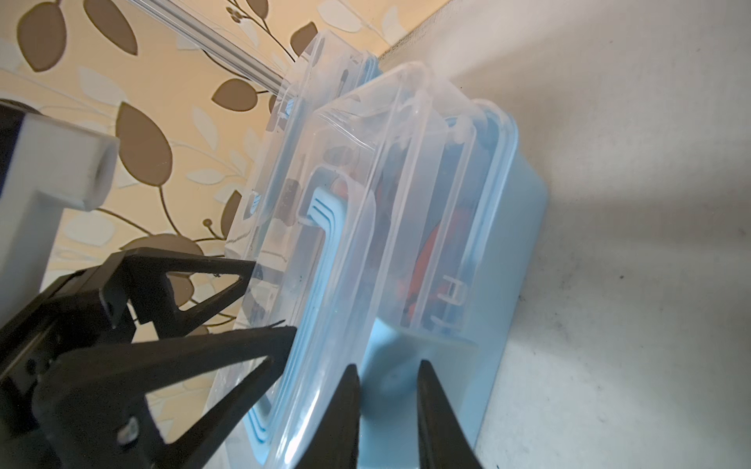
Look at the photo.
Q: how far are the fingertips from the blue latch at (427, 349)?
Close to 0.021 m.
